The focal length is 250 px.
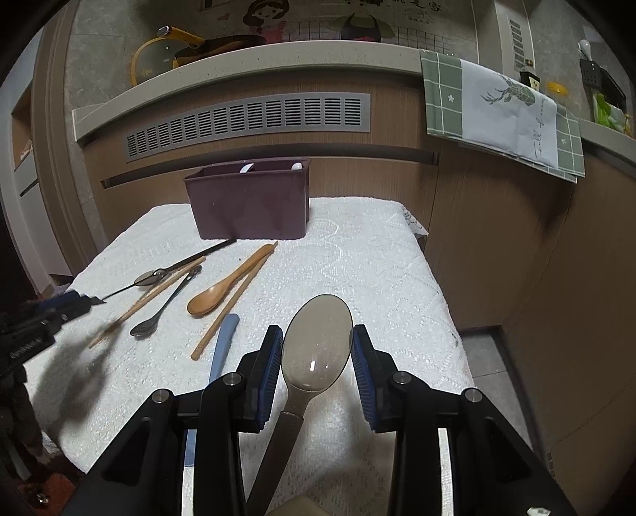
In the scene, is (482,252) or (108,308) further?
(482,252)

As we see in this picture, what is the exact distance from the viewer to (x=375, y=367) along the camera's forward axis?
85 millimetres

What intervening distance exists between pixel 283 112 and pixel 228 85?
132 millimetres

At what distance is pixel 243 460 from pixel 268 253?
24.8cm

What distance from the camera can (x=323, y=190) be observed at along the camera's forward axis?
19.12 inches

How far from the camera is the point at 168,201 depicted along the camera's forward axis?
51.2 cm

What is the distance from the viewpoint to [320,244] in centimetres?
34.2

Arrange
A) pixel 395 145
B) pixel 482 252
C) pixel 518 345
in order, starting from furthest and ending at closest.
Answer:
1. pixel 518 345
2. pixel 482 252
3. pixel 395 145

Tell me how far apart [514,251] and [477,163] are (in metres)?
0.291

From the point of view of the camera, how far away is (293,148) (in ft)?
1.440

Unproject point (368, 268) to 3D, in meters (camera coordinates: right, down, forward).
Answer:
(0.063, -0.001, 0.293)

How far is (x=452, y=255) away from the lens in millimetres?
550

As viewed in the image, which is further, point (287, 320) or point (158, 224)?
point (158, 224)

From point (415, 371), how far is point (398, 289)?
10.3cm

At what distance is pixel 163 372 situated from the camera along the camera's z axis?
174mm

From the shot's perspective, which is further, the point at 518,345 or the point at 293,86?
the point at 518,345

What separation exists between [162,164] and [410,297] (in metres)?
0.585

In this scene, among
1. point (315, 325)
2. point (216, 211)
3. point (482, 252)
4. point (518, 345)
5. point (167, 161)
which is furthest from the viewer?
point (518, 345)

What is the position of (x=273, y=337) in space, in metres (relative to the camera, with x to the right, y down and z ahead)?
(-0.020, 0.032, 0.109)

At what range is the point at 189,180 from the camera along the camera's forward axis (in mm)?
306

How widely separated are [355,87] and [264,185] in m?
0.271

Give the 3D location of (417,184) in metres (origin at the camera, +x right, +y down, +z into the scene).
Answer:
(0.211, -0.178, 0.458)

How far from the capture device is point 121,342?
0.195 meters
